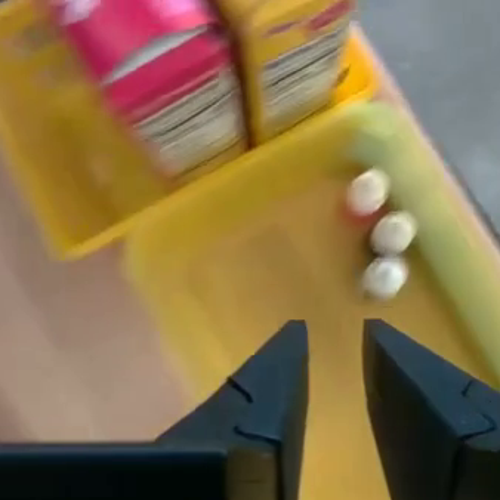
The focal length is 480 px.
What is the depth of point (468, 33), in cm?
117.9
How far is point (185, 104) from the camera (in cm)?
15.1
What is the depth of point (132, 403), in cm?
24.0
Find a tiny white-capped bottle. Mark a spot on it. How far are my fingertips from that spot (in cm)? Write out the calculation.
Where the fingertips would meet: pixel (345, 345), depth: about 10.9 cm
Tiny white-capped bottle: pixel (385, 274), depth: about 21.4 cm
Ahead = object depth - fingertip depth = 21.4 - 10.9 = 10.5 cm
Right of the fingertips: about 2.8 cm
Down from the fingertips: about -1.3 cm
Total distance = sqrt(ahead^2 + right^2 + down^2) = sqrt(10.5^2 + 2.8^2 + (-1.3)^2) = 10.9 cm
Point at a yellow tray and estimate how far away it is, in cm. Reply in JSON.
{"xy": [86, 179], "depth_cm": 24.2}
